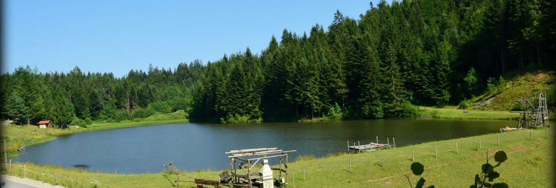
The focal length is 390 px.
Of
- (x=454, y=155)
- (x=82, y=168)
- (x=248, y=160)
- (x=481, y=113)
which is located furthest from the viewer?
(x=481, y=113)

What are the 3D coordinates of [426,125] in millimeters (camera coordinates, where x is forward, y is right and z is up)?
(61656, 23310, -4933)

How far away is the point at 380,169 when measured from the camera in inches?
1131

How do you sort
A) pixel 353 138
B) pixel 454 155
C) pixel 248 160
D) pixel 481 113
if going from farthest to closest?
pixel 481 113 > pixel 353 138 > pixel 454 155 > pixel 248 160

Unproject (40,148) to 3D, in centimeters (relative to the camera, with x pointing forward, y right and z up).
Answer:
(6294, -3813, -878)

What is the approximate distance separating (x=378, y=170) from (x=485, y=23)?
212 ft

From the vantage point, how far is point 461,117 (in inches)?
2702

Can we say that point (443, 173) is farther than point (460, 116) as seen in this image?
No

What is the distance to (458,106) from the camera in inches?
3049

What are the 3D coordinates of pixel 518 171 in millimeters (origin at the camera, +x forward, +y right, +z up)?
(27125, 16614, -5340)

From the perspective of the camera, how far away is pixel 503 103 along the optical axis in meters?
68.2

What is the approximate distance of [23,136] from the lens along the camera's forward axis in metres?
74.0

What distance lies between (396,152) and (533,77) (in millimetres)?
49126

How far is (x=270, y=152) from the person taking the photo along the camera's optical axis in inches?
1028

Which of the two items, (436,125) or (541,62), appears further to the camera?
(541,62)

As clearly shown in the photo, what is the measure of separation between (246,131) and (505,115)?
144 ft

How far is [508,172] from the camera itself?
27.0m

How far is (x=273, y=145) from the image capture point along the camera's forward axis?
51625 mm

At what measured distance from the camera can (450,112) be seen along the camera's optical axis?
240 feet

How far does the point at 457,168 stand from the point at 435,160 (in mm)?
1900

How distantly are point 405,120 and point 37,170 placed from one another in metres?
59.5

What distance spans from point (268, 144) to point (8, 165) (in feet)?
95.0
